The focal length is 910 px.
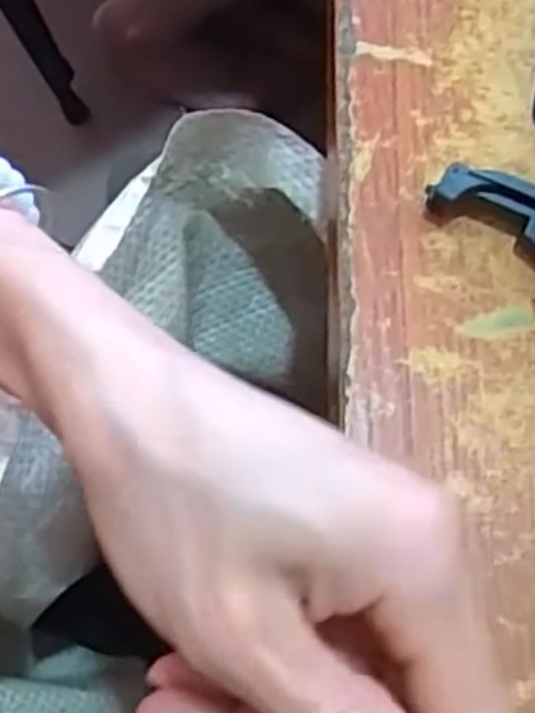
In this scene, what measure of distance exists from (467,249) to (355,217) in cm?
3.7

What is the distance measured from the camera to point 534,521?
0.273 meters

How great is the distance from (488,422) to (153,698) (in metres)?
0.132

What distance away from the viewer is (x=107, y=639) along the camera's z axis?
493 mm

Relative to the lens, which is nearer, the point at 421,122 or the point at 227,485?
the point at 227,485

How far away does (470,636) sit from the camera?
0.562ft

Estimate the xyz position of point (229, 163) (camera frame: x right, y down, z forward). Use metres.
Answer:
(-0.016, -0.080, 0.370)

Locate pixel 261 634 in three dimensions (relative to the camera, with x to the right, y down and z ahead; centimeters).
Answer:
(-0.1, 5.0, 16.7)

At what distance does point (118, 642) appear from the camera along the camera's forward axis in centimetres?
49.3

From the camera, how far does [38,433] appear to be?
12.88 inches

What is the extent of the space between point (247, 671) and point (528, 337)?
0.161 m

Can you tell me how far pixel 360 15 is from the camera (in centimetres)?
31.9

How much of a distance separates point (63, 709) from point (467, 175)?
0.925 feet

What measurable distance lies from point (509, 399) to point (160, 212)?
160 mm

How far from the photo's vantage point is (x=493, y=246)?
0.974 ft

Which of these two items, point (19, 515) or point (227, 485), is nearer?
point (227, 485)

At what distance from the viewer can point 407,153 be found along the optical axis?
306mm

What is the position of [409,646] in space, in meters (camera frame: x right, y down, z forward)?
(0.026, 0.054, 0.174)

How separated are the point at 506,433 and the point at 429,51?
0.136m

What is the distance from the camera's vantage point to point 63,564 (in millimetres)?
375
